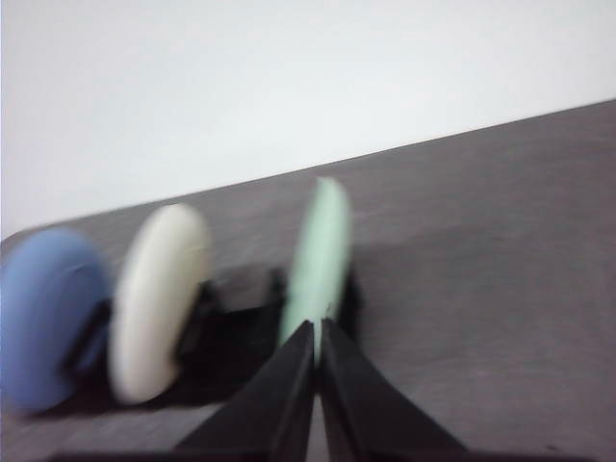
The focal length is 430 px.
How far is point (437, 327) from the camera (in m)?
0.435
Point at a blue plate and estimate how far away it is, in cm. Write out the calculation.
Location: (54, 278)
Edges: (55, 228), (55, 404)
Size in pixels = 404 - 228 = 176 px
True size ≈ 18.1 cm
Depth = focal length * true size / size in pixels = 430 * 18.1 / 176 = 44.2 cm
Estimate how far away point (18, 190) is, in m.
0.906
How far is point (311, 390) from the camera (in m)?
0.105
